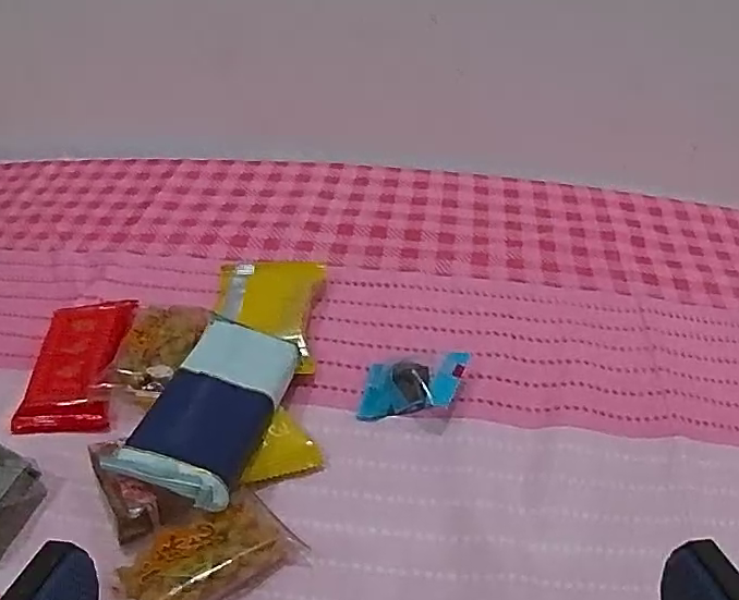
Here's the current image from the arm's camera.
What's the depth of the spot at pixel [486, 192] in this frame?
roughly 56.2 cm
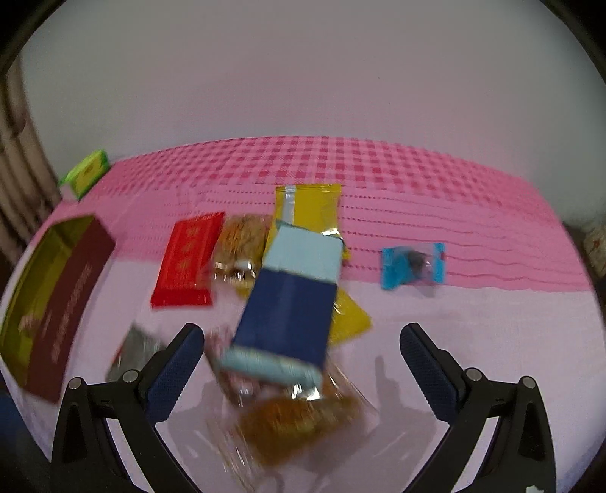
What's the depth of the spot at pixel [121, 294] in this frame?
roughly 18.7 cm
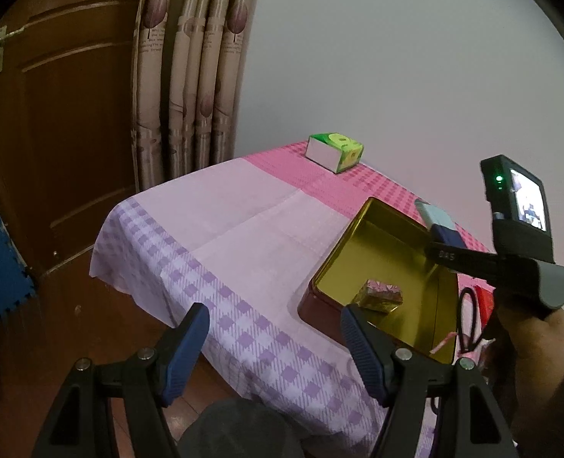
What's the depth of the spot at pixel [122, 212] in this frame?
roughly 28.6 cm
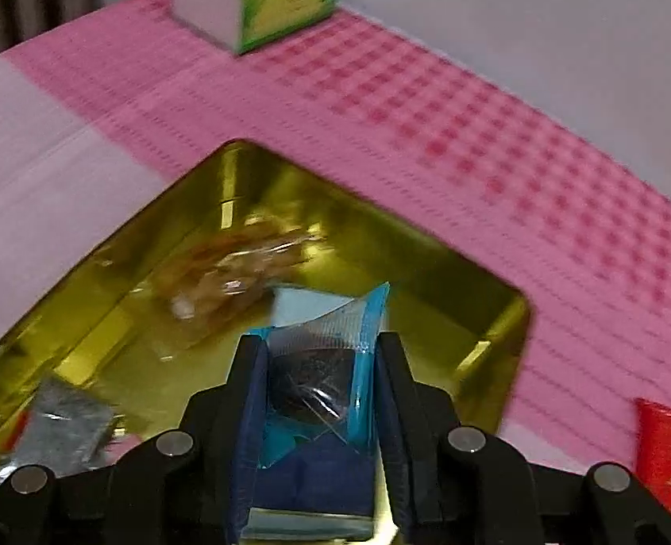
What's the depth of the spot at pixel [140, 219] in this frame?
roughly 20.5 cm
